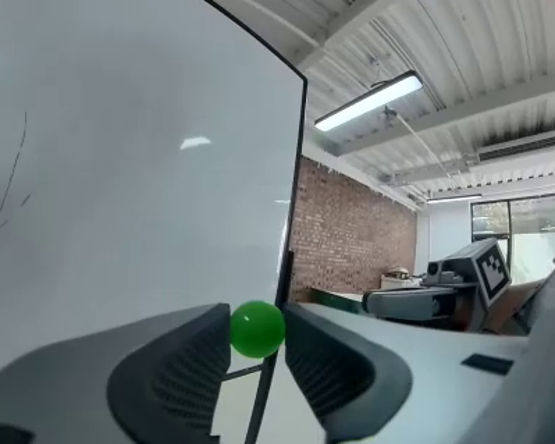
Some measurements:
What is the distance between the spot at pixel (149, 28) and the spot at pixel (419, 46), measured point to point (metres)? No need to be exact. 2.7
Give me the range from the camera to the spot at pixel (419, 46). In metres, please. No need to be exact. 1.6
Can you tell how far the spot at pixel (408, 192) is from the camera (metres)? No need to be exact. 5.8
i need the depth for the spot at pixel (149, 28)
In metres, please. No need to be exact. 0.3
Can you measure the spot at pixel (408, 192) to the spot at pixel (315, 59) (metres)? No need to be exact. 5.3
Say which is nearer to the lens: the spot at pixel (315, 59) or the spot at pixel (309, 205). spot at pixel (315, 59)
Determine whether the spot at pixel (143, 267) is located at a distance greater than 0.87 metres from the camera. No.
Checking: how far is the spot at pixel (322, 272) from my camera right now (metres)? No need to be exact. 3.7
